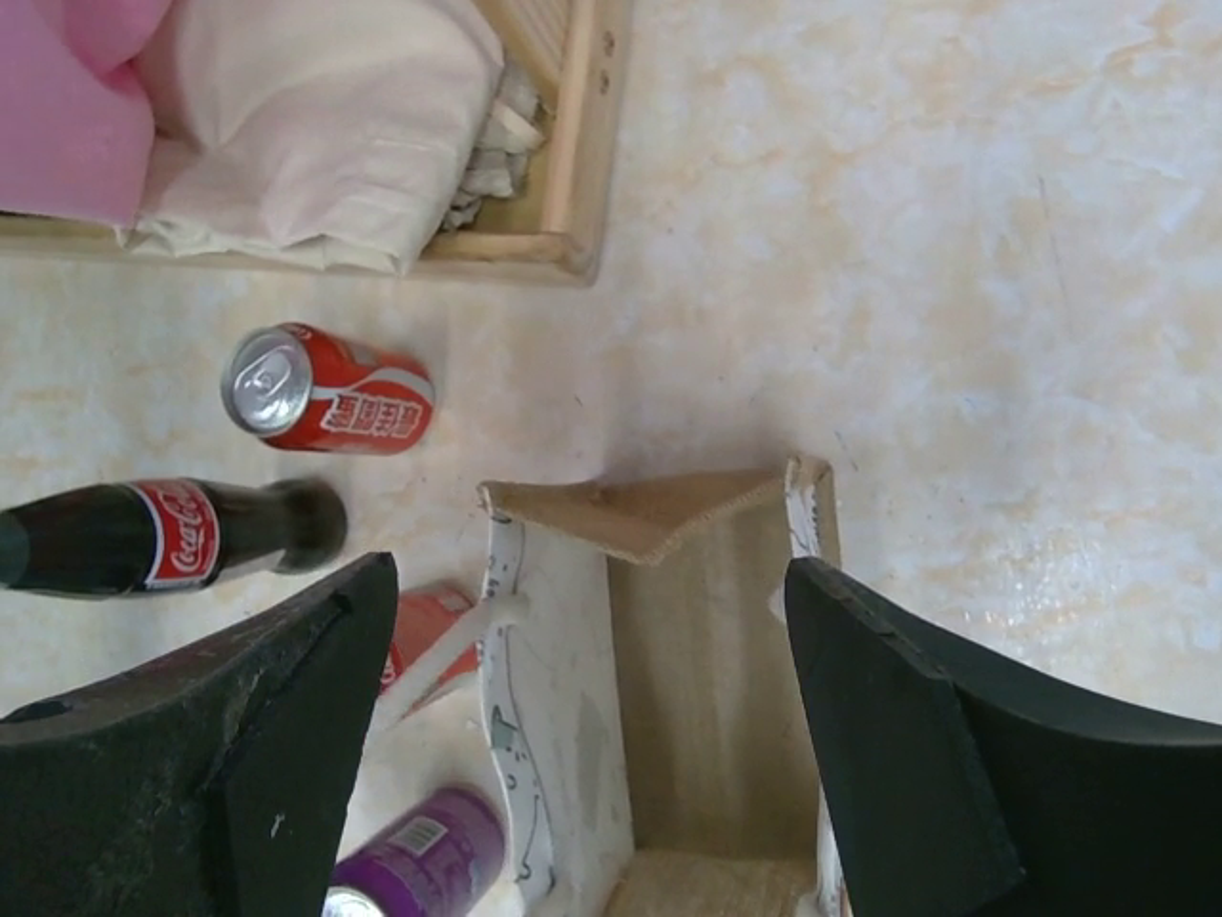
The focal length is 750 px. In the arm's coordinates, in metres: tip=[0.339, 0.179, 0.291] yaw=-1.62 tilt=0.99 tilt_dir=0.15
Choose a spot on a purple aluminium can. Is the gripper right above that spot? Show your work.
Purple aluminium can: pixel (440, 858)
Where the gripper would land: (744, 545)
Gap right in the picture ≈ -0.151 m
Gap up in the picture ≈ -0.162 m
Picture right, in the arm's axes = (cos(yaw), sin(yaw)) = (cos(-1.62), sin(-1.62)) = (-0.049, -0.999)
Picture up, in the arm's axes = (-sin(yaw), cos(yaw)) = (0.999, -0.049)
Move = gap right · picture right + gap up · picture up = -0.151 · (-0.049, -0.999) + (-0.162) · (0.999, -0.049) = (-0.154, 0.159) m
Goal = tip + move = (0.339, 0.179) + (-0.154, 0.159) = (0.185, 0.338) m
Length of the move = √((-0.154)² + 0.159²) = 0.221 m
Lined up (within 0.02 m)? 0.221 ≥ 0.02, so no
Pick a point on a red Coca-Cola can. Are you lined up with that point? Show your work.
Red Coca-Cola can: pixel (308, 390)
Where the gripper would land: (744, 545)
Gap right in the picture ≈ -0.194 m
Gap up in the picture ≈ 0.075 m
Picture right, in the arm's axes = (cos(yaw), sin(yaw)) = (cos(-1.62), sin(-1.62)) = (-0.049, -0.999)
Picture up, in the arm's axes = (-sin(yaw), cos(yaw)) = (0.999, -0.049)
Move = gap right · picture right + gap up · picture up = -0.194 · (-0.049, -0.999) + 0.075 · (0.999, -0.049) = (0.084, 0.190) m
Goal = tip + move = (0.339, 0.179) + (0.084, 0.190) = (0.423, 0.369) m
Length of the move = √(0.084² + 0.190²) = 0.208 m
Lined up (within 0.02 m)? 0.208 ≥ 0.02, so no
